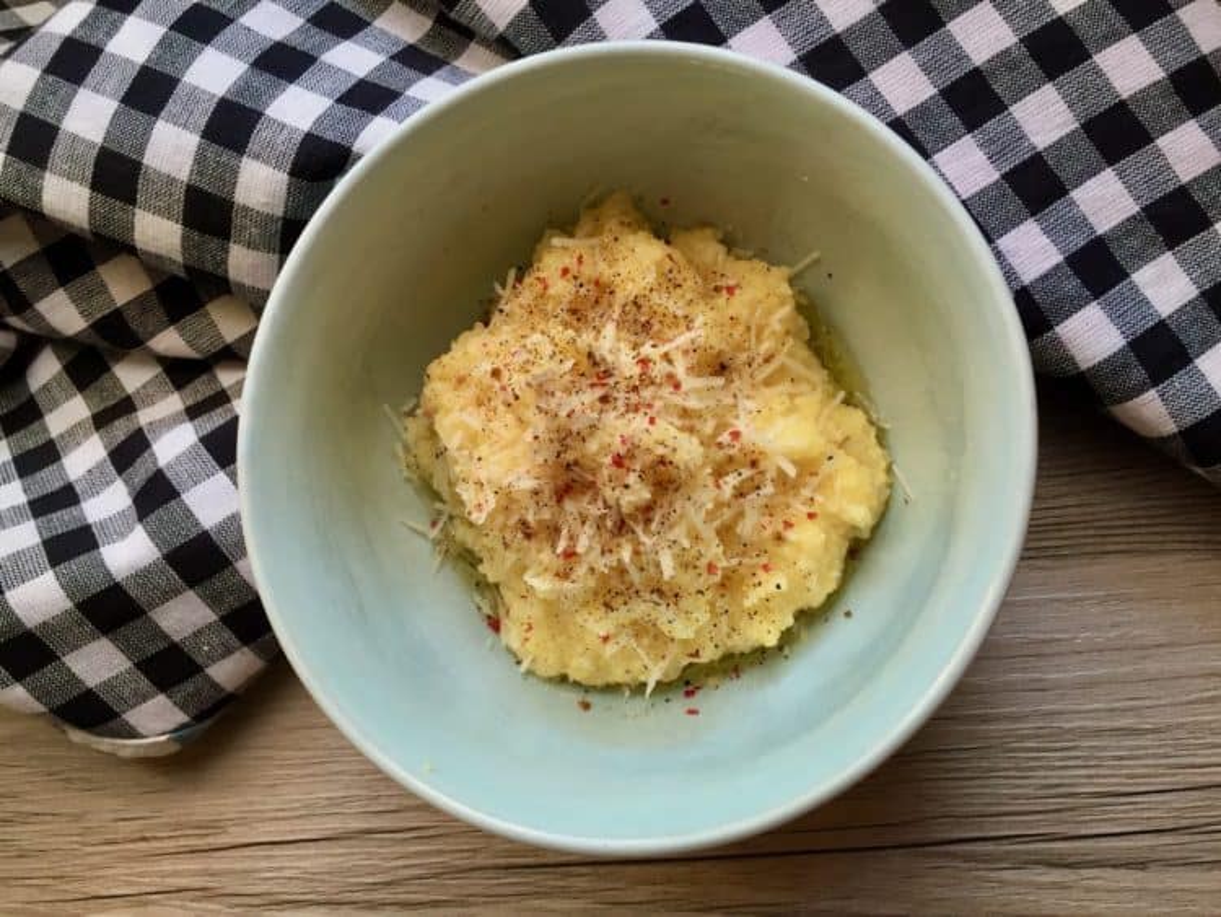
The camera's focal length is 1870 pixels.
nearest pick (the light blue ceramic bowl near x=442, y=284, the bowl rim near x=928, y=691): bowl rim
the light blue ceramic bowl near x=442, y=284_width (cm): 16.0
the bowl rim near x=928, y=691 est. width (cm): 15.5
